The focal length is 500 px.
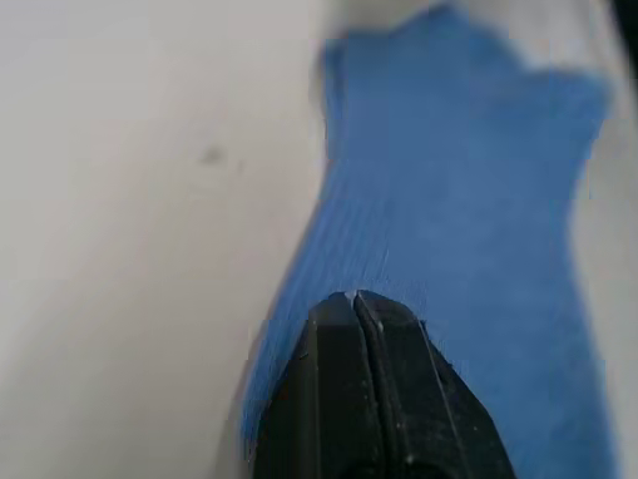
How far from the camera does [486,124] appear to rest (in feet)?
0.493

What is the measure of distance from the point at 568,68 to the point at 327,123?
0.346 feet

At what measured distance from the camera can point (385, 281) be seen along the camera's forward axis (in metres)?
0.111

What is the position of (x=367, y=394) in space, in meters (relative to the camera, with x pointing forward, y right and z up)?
(0.062, 0.006, -0.020)

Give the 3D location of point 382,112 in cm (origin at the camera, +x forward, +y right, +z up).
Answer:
(14.6, 1.9, 3.7)

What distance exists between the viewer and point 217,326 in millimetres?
107

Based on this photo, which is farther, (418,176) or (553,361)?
(418,176)

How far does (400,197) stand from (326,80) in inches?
2.10

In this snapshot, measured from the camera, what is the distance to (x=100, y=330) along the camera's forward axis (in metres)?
0.107

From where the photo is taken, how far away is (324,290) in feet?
0.350

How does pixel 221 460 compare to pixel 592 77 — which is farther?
pixel 592 77

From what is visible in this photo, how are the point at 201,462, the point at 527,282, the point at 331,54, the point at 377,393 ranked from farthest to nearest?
1. the point at 331,54
2. the point at 527,282
3. the point at 201,462
4. the point at 377,393

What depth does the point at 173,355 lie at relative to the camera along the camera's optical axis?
0.104 m

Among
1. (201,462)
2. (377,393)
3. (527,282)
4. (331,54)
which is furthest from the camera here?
(331,54)

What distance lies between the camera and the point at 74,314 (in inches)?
4.29

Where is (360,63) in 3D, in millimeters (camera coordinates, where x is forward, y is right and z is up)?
(162, 13, 57)

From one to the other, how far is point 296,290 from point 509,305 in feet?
0.163

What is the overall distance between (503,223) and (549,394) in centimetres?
4.6

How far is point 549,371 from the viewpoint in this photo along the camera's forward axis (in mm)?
105

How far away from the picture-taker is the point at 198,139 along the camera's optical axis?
0.468 ft

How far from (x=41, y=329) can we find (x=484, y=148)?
12.4 centimetres

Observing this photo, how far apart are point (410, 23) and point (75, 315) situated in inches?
5.92

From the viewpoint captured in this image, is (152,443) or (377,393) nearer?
(377,393)
